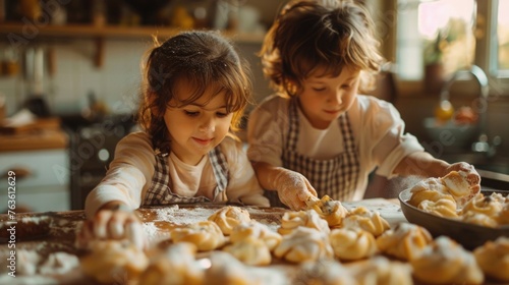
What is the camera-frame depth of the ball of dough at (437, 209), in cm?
83.9
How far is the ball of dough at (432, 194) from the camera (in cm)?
90.0
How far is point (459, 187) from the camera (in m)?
0.93
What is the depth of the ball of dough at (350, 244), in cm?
72.7
